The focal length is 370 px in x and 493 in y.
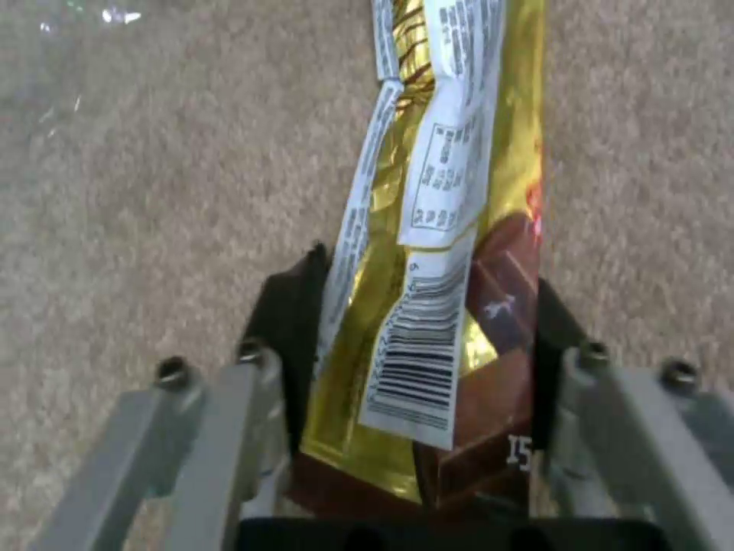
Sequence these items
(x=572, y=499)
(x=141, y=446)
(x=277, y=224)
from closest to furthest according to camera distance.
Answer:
(x=141, y=446) → (x=572, y=499) → (x=277, y=224)

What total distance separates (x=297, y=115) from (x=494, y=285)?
102 mm

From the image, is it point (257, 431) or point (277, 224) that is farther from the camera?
point (277, 224)

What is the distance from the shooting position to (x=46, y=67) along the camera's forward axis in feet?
0.57

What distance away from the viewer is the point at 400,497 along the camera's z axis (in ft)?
0.30

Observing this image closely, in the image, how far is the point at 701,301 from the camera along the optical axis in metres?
0.12

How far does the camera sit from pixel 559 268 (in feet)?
0.42

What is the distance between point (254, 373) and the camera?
0.08 m

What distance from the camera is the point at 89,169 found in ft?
0.51

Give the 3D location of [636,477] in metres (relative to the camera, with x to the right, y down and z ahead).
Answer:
(0.048, 0.027, 0.065)

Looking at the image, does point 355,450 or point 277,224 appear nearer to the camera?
point 355,450

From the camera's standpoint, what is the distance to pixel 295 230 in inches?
5.47

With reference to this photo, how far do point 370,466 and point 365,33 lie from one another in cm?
14.0

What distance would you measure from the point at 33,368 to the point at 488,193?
158mm

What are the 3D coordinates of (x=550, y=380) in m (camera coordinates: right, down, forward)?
(0.044, 0.018, 0.087)

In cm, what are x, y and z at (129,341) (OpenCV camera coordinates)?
(-8.4, 1.7, 13.0)

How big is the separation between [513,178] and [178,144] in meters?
0.13

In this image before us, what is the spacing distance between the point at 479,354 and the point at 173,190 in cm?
12.6

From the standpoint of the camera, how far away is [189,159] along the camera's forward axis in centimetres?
15.2

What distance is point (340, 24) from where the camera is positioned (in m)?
0.17

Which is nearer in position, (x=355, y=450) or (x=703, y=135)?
(x=355, y=450)

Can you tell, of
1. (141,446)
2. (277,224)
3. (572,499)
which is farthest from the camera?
(277,224)

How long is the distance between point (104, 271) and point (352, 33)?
0.415ft
